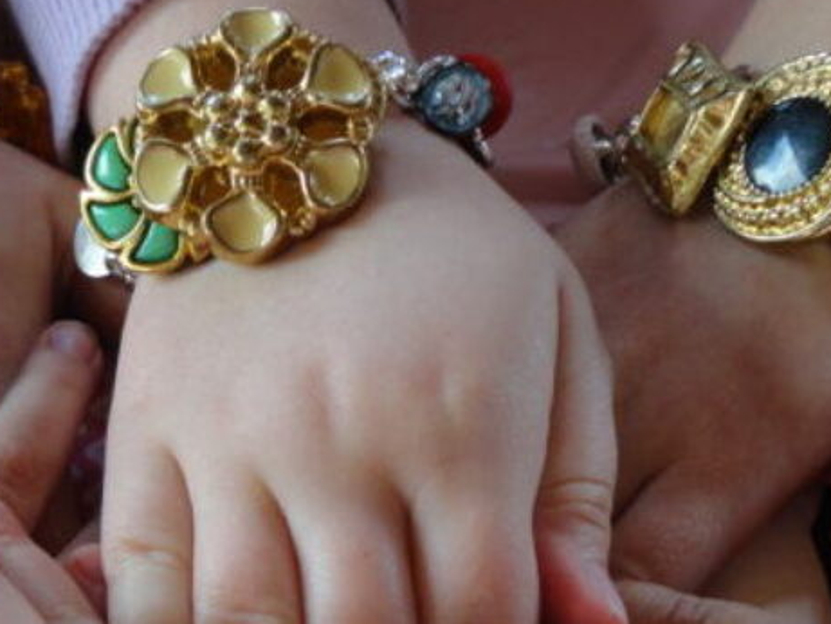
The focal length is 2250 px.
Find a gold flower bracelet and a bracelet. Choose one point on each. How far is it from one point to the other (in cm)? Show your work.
Gold flower bracelet: pixel (260, 141), depth ≈ 31.3 cm
Bracelet: pixel (799, 163), depth ≈ 33.0 cm
Difference across the image ≈ 7.8 cm
Depth difference = 33.0 - 31.3 = 1.7 cm
Straight-line distance = √(difference across the image² + depth difference²) = √(7.8² + 1.7²) = 8.0 cm
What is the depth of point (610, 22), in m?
0.399
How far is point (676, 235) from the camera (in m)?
0.348
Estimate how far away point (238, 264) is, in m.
0.314
